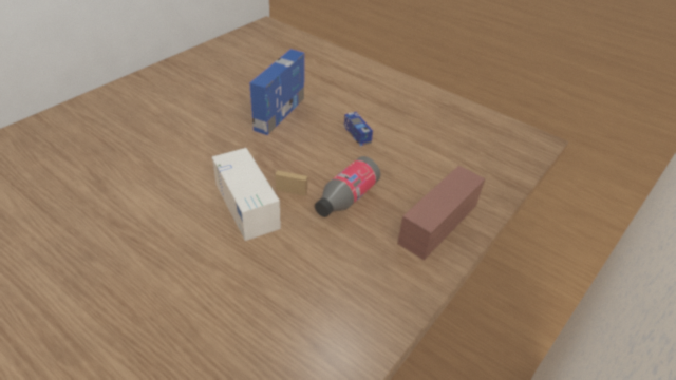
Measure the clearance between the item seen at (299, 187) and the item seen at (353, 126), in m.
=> 0.167
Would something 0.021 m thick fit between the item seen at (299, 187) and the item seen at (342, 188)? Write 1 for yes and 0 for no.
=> 1
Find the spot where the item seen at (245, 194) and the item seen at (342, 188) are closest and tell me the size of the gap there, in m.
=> 0.060
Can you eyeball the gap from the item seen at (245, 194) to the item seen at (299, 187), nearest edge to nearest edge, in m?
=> 0.029
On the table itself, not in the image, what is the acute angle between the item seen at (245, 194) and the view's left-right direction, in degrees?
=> 62
